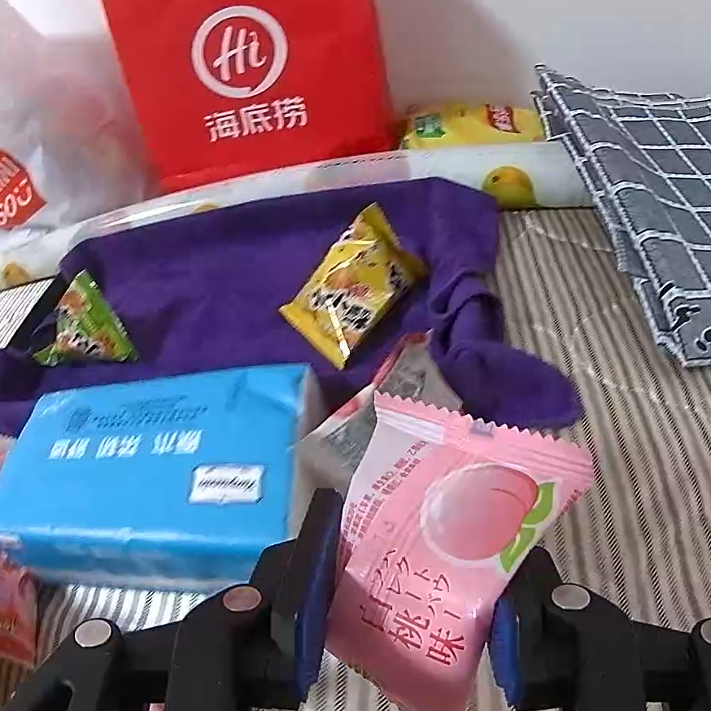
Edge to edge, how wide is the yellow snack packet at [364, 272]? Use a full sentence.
A gripper closing on the yellow snack packet at [364, 272] needs an opening of about 4.8 cm.
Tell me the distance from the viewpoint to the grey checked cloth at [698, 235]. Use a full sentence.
The grey checked cloth at [698, 235] lies at roughly 28.2 cm from the camera.
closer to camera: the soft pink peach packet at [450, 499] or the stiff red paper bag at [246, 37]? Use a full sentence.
Of the soft pink peach packet at [450, 499] and the stiff red paper bag at [246, 37], the one in front from the camera's view is the soft pink peach packet.
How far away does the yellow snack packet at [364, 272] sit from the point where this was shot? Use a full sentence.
The estimated depth of the yellow snack packet at [364, 272] from the camera is 27.4 cm.
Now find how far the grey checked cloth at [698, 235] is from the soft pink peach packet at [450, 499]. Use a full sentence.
A string stretched from the soft pink peach packet at [450, 499] to the grey checked cloth at [698, 235] would measure 28.7 cm.
